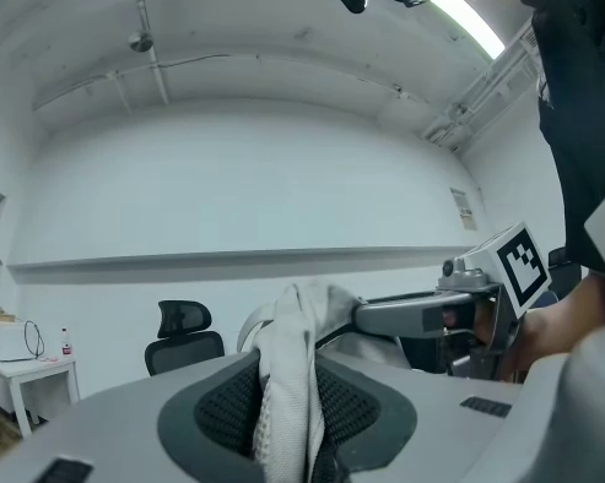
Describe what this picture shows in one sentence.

A gripper with dark, textured fingers is at a whitish cloth over a grey table, in a white-walled room with office furniture in the background.

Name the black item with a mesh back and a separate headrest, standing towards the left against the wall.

An office chair

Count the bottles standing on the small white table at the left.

One

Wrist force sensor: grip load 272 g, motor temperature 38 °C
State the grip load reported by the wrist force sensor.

272 g

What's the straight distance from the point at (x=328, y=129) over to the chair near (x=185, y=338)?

~2.19 m

